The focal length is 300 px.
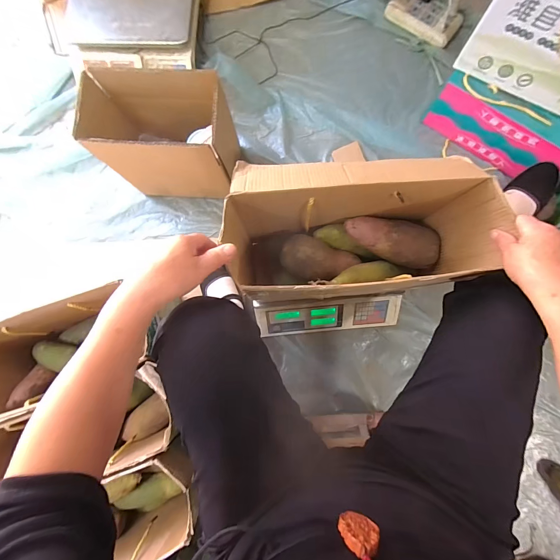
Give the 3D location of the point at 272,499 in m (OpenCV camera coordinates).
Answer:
(-0.009, 0.265, 0.362)

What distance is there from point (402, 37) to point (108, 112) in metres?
0.80

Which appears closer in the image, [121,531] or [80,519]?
[80,519]

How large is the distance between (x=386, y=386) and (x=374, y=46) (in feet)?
3.08

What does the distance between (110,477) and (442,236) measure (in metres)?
0.69

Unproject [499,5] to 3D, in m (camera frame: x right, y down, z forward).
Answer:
(0.395, -0.494, 0.541)

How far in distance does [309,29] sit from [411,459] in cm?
107.8

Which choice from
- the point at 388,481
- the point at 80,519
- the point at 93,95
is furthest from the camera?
the point at 93,95

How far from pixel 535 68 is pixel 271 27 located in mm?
675

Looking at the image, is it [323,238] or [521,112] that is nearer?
[323,238]

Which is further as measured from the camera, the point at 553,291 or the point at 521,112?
the point at 521,112

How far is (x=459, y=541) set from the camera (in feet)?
1.04

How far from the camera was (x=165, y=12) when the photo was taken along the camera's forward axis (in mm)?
755

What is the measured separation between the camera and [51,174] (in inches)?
32.98

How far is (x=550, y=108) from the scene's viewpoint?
64.1 centimetres

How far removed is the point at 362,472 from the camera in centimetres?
39.4

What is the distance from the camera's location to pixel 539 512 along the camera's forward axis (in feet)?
2.24

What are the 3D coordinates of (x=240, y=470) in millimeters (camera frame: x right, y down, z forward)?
(-47, 230, 362)

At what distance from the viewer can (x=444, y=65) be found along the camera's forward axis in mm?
812

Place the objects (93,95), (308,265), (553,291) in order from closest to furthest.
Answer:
(553,291), (308,265), (93,95)

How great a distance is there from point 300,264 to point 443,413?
30.5 cm

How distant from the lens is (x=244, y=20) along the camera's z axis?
863 mm

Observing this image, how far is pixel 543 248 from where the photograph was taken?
0.35 meters
